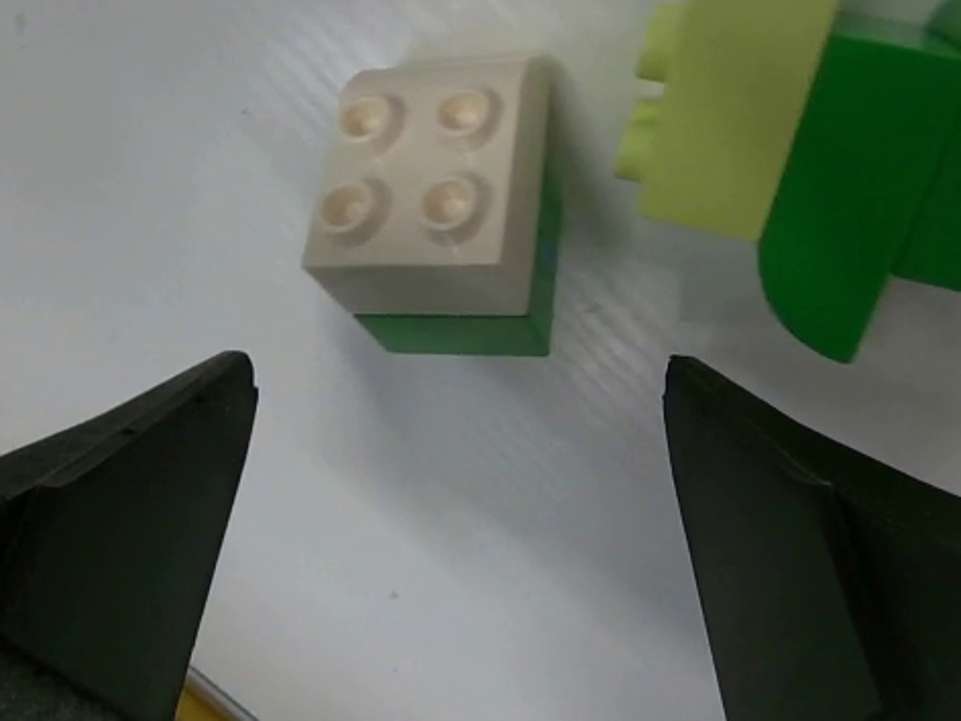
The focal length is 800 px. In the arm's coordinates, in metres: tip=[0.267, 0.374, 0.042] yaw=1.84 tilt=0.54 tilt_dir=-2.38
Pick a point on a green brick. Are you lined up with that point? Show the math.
Green brick: pixel (459, 328)
Spot straight below the gripper: (492, 315)
Offset right in the image ≈ 0.006 m (measured parallel to the ground, though from here the point appears left of the landing spot)
Offset up in the image ≈ 0.017 m
Image right, in the arm's axes = (cos(yaw), sin(yaw)) = (cos(1.84), sin(1.84)) = (-0.266, 0.964)
Image up, in the arm's axes = (-sin(yaw), cos(yaw)) = (-0.964, -0.266)
Move = offset right × image right + offset up × image up = 0.006 × (-0.266, 0.964) + 0.017 × (-0.964, -0.266) = (-0.018, 0.001) m
Goal = tip + move = (0.267, 0.374) + (-0.018, 0.001) = (0.249, 0.375) m
Distance to move = √((-0.018)² + 0.001²) = 0.018 m
Lined up (within 0.02 m)? 0.018 < 0.02, so yes
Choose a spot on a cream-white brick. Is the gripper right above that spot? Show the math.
Cream-white brick: pixel (438, 176)
Spot straight below the gripper: (492, 315)
Offset right in the image ≈ 0.002 m
Offset up in the image ≈ 0.042 m
Image right, in the arm's axes = (cos(yaw), sin(yaw)) = (cos(1.84), sin(1.84)) = (-0.266, 0.964)
Image up, in the arm's axes = (-sin(yaw), cos(yaw)) = (-0.964, -0.266)
Move = offset right × image right + offset up × image up = 0.002 × (-0.266, 0.964) + 0.042 × (-0.964, -0.266) = (-0.041, -0.009) m
Goal = tip + move = (0.267, 0.374) + (-0.041, -0.009) = (0.226, 0.365) m
Distance to move = √((-0.041)² + (-0.009)²) = 0.042 m
Lined up (within 0.02 m)? 0.042 ≥ 0.02, so no
